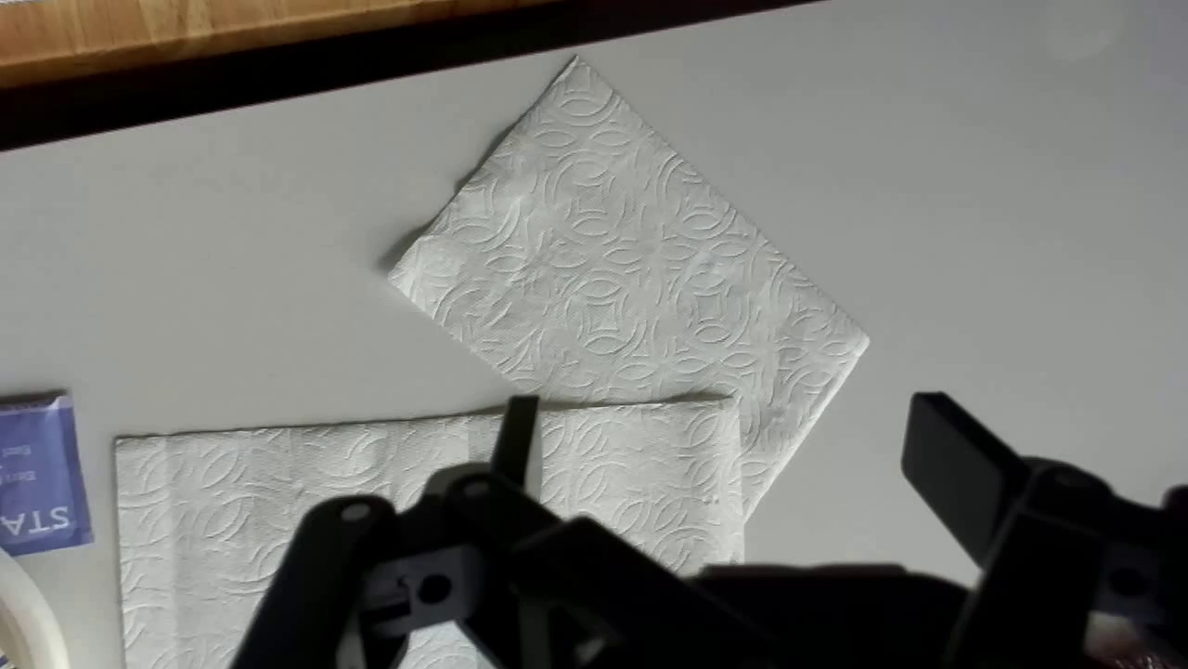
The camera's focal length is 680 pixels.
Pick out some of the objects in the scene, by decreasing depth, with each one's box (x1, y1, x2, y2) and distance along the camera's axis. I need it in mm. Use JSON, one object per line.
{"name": "white paper towel", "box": [391, 59, 869, 513], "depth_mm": 421}
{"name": "white paper towel", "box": [116, 400, 743, 669], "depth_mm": 366}
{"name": "purple tea bag packet", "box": [0, 396, 93, 556], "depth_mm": 344}

